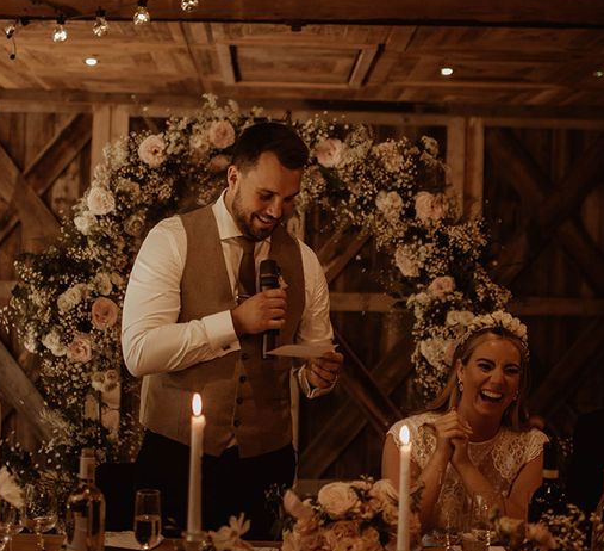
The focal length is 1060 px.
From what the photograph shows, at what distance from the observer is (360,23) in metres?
4.23

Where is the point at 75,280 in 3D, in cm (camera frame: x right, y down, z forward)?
(-116, 3, 539)

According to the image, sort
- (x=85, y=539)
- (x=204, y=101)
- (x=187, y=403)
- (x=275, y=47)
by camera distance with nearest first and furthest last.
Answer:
(x=85, y=539), (x=187, y=403), (x=275, y=47), (x=204, y=101)

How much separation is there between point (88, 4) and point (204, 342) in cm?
169

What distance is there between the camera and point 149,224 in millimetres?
5460

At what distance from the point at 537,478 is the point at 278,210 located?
3.82 ft

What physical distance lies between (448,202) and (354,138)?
1.92 ft

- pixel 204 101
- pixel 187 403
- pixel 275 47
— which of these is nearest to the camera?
pixel 187 403

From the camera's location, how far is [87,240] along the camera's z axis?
544 cm

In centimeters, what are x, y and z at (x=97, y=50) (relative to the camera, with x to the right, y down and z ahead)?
(-97, -106, 499)

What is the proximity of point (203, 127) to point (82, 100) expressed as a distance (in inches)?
47.6

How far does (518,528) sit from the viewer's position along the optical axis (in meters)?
2.15

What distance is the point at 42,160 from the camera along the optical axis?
6230mm

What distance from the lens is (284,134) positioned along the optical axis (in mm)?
3416

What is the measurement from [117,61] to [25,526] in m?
3.17

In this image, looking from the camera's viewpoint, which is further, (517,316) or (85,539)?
(517,316)

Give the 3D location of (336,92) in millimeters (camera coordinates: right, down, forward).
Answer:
(193, -1024, 5937)

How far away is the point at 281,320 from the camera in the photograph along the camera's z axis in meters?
3.30

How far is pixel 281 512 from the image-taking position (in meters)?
2.43

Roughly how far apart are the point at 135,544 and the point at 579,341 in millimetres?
4207

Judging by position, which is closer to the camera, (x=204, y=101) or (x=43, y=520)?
(x=43, y=520)

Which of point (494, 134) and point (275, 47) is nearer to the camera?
point (275, 47)

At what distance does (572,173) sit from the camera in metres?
6.27
